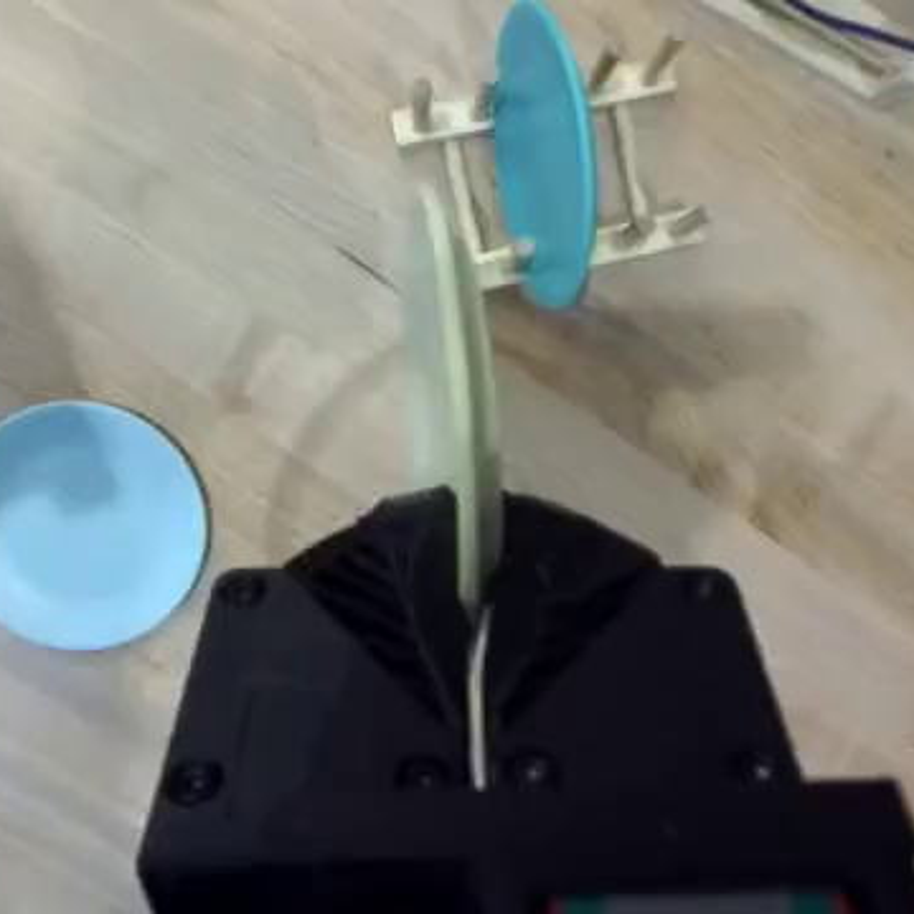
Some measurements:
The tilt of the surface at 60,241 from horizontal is 0 degrees.
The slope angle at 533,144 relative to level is 80 degrees.
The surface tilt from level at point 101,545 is 2 degrees.
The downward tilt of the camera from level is 84 degrees.
